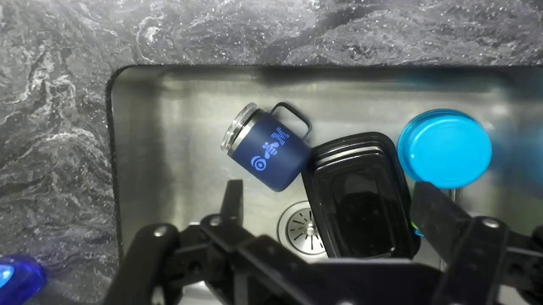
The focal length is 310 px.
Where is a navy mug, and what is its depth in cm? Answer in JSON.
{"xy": [272, 156], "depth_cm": 43.5}
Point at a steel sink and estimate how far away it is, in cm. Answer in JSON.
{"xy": [191, 182], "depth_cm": 55.7}
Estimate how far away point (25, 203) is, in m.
0.47
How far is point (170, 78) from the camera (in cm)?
51.8
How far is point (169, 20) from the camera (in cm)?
36.8
